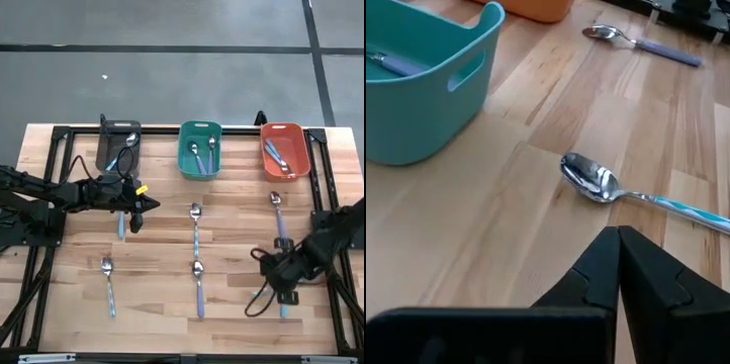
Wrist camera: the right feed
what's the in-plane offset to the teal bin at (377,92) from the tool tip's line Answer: 12.2 cm left, then 4.3 cm up.
